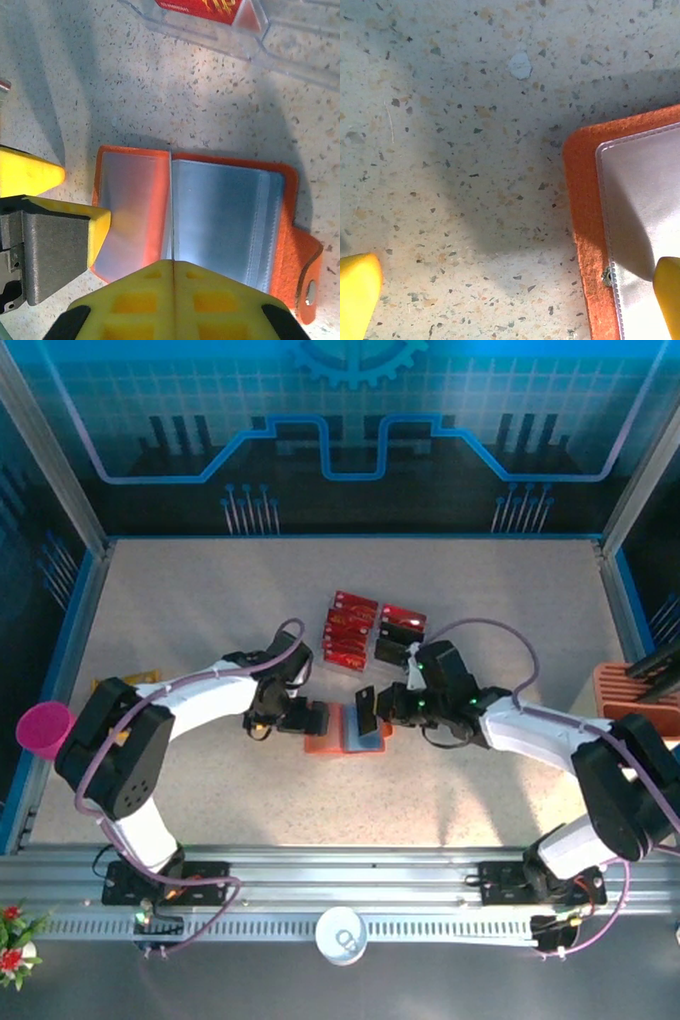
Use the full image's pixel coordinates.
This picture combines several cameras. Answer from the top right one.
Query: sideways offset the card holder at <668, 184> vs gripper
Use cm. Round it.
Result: 5 centimeters right
